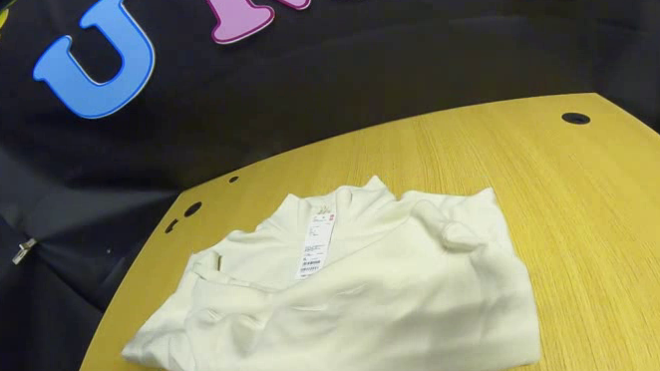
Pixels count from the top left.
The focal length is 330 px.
depth from camera for the point at column 244, row 237
A: 23.2 cm
B: 32.8 cm
C: 46.3 cm
D: 65.4 cm
C
Depth reading at the point at column 444, row 143?
A: 52.1 cm
B: 15.5 cm
C: 28.4 cm
A
Is the point at column 600, row 266 nearer to the camera than the point at column 424, row 167, or the other way round?
A: the point at column 600, row 266
B: the point at column 424, row 167
A
How far away does the point at column 368, row 278 sit from the point where this was shot?
A: 136.7 cm
B: 29.2 cm
C: 48.8 cm
D: 81.7 cm
B
What's the distance between the point at column 424, row 167 and the point at column 94, row 354?
A: 23.9 cm
B: 69.5 cm
C: 14.0 cm
D: 40.8 cm
B
Q: distance between the point at column 600, row 266 and the point at column 244, row 237?
A: 91.0 cm
B: 23.2 cm
C: 45.9 cm
C
